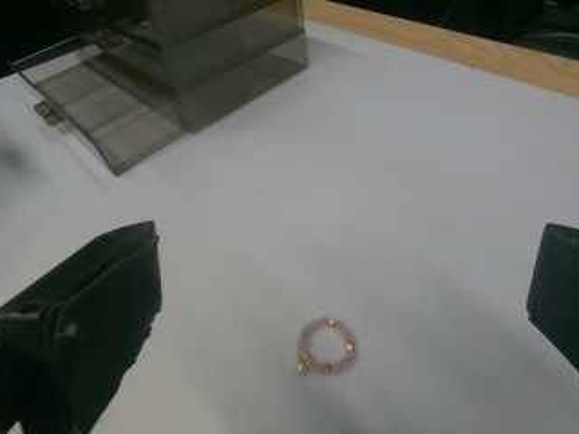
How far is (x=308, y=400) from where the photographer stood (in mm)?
165

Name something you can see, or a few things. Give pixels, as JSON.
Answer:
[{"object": "small pink beaded ring", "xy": [328, 346]}]

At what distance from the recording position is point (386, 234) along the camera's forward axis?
0.721ft

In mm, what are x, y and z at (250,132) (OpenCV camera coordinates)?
(-30, -65, 307)

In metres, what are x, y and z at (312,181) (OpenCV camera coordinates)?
(0.015, -0.023, 0.259)

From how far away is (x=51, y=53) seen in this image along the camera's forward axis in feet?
1.407

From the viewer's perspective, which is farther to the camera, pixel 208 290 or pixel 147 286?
pixel 208 290

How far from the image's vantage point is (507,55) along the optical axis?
0.359 m

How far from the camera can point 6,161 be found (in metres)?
0.330

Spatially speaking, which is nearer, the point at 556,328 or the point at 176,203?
the point at 556,328

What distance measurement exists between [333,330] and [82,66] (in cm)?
42.0

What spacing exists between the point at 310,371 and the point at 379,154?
0.510ft

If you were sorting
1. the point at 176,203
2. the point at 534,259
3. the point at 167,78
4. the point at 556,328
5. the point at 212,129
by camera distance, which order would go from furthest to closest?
1. the point at 212,129
2. the point at 167,78
3. the point at 176,203
4. the point at 534,259
5. the point at 556,328

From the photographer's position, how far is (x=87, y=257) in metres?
0.073

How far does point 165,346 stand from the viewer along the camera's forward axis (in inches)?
7.57

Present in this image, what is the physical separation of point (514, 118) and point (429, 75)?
0.086 metres

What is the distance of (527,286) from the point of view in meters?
0.184

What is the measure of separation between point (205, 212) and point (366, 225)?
4.01 inches
